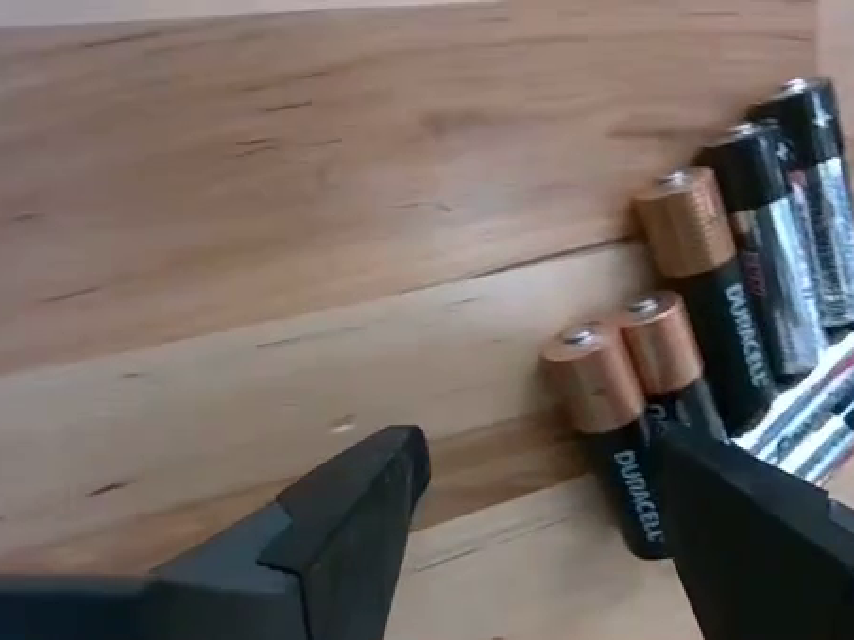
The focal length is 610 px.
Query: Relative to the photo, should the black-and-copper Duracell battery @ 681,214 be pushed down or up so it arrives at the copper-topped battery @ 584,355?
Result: down
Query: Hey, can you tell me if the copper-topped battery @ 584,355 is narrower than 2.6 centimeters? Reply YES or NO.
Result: YES
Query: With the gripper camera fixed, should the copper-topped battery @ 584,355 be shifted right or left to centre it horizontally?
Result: left
